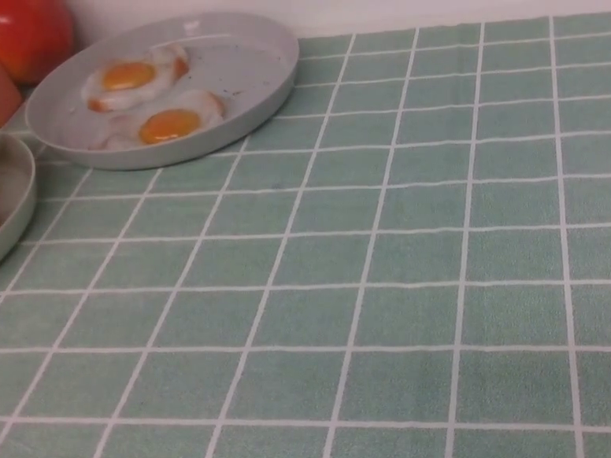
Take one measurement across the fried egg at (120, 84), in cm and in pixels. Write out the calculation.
Real span ≈ 7.9 cm
Edge pixels: (83, 97), (188, 62)
Span in the image = sqrt((188 - 83)^2 + (97 - 62)^2) = 111 px
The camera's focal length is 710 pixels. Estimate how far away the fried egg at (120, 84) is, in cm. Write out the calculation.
Depth = focal length * real span / span in the image = 710 * 7.9 / 111 = 50.5 cm
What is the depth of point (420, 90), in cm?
47.2
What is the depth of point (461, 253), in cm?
35.1
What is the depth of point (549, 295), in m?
0.322
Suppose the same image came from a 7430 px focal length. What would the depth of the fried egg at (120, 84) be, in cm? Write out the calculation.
Depth = focal length * real span / span in the image = 7430 * 7.9 / 111 = 528.8 cm
